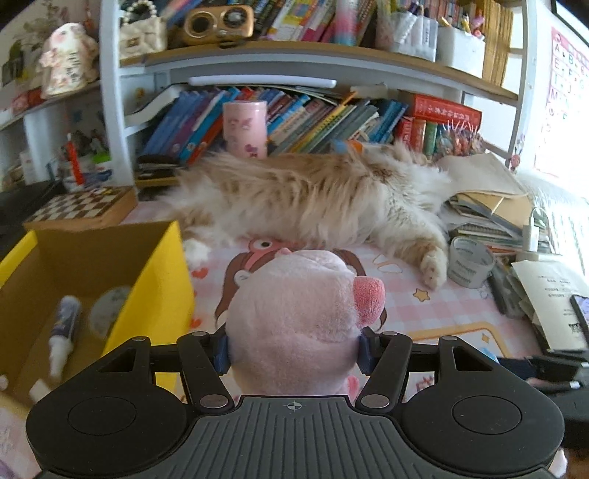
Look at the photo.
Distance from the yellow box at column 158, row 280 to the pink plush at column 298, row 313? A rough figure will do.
~0.16 m
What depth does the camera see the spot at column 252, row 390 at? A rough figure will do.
~0.11 m
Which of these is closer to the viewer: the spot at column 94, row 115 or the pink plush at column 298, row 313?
The pink plush at column 298, row 313
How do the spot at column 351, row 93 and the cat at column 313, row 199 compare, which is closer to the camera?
The cat at column 313, row 199
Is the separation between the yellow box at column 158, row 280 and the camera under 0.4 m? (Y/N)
Y
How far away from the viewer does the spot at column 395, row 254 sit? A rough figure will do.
~0.42 m
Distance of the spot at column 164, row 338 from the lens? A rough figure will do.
~0.22 m
